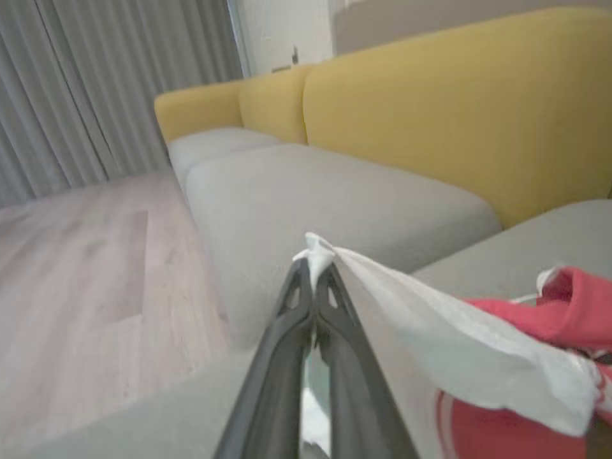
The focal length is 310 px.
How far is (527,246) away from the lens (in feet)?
1.331

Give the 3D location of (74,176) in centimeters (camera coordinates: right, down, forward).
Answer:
(-216.9, -50.1, 292.5)

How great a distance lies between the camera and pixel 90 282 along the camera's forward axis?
126.9 cm

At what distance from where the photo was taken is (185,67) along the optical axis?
3.021 m

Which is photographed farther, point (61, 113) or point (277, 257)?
point (61, 113)

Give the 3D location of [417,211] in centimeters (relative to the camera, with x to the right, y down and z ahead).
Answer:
(21.8, -3.4, 60.5)

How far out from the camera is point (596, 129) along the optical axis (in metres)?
0.586

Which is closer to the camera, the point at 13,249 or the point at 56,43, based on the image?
the point at 13,249

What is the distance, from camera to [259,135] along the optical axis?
6.072ft

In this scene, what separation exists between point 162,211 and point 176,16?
6.814 feet

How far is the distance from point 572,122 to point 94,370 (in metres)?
1.251

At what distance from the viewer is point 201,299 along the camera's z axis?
3.474 feet

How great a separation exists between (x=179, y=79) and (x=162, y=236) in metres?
2.112

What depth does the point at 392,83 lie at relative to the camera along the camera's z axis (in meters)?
0.902

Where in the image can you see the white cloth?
(465,357)

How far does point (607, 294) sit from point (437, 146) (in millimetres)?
654

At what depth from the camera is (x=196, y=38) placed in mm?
2983

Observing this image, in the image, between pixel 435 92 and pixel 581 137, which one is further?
pixel 435 92
